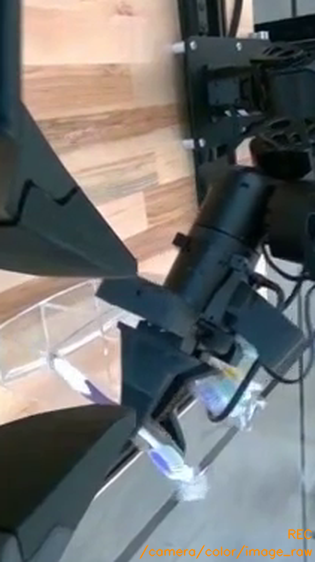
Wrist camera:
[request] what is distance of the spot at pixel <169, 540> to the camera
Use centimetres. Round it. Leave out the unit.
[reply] 236
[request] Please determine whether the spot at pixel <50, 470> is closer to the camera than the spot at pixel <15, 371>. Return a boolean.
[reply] true
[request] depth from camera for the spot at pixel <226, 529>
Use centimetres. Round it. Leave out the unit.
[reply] 283
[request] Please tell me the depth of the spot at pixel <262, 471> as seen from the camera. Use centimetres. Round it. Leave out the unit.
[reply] 315
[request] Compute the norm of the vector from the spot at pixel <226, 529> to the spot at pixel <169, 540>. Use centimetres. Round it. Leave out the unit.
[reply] 63
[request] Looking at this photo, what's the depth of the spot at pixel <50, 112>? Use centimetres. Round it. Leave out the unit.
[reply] 45
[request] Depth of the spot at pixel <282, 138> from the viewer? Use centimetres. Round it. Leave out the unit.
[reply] 36
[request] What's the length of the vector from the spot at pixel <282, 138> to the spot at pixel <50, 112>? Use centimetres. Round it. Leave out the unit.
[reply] 22
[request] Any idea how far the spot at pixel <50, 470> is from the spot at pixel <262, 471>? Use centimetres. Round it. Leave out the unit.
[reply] 340
